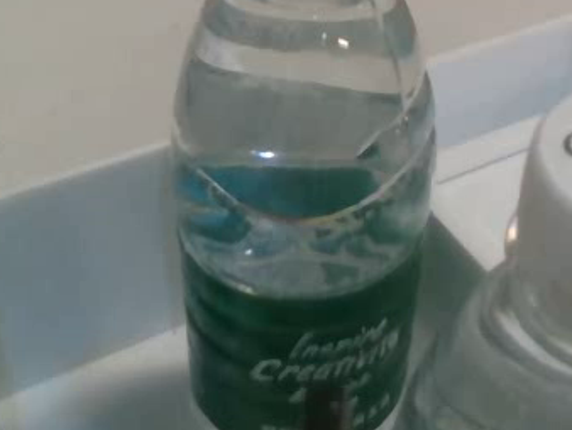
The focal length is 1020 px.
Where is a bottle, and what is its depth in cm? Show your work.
Position in the image: (303, 119)
Endpoints: (173, 142), (434, 142)
Span in pixels = 434 − 173 = 261 px
Actual span ≈ 5.7 cm
Depth = focal length × actual span / span in pixels = 1020 × 5.7 / 261 = 22.3 cm
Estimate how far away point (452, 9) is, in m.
0.501
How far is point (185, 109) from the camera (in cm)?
21.6
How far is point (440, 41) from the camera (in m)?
0.481
